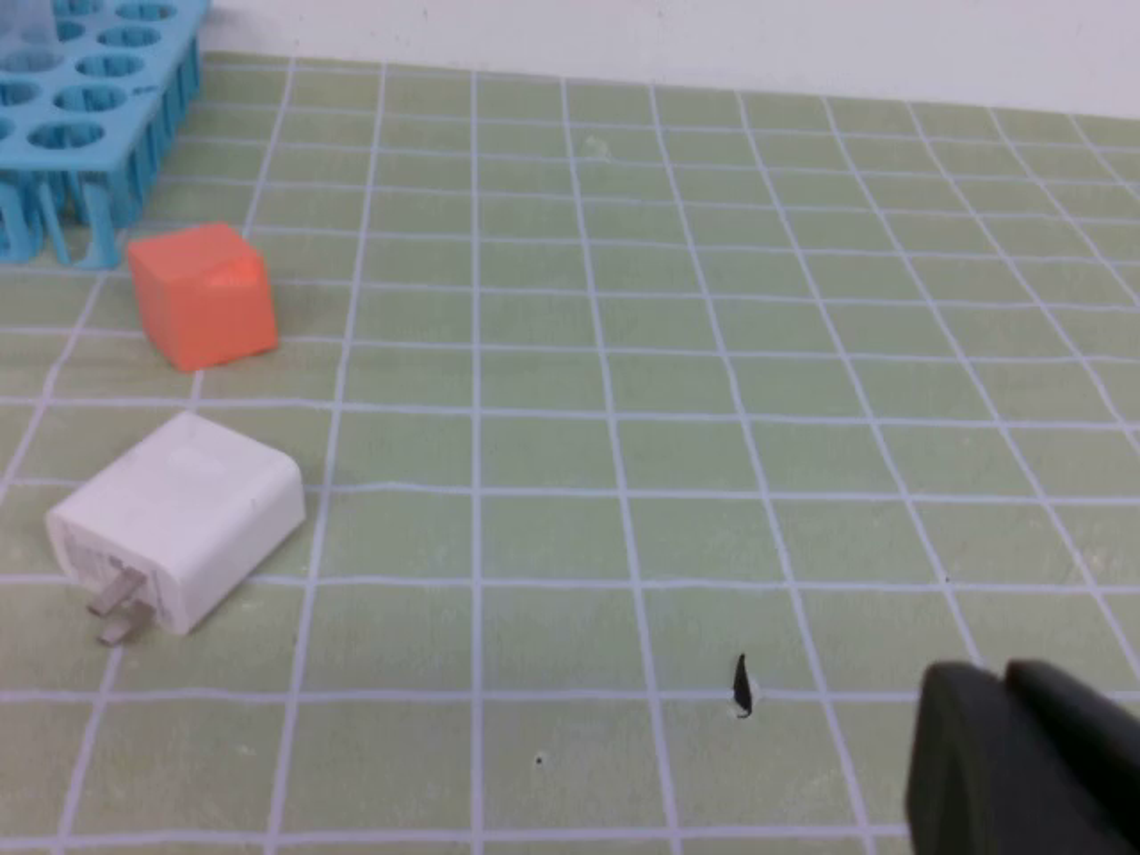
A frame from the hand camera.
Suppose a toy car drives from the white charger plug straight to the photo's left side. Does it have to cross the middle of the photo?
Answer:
no
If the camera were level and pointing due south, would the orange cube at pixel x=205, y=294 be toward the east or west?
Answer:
east
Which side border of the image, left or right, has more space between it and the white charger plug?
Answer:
right
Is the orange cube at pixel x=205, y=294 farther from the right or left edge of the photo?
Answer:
right
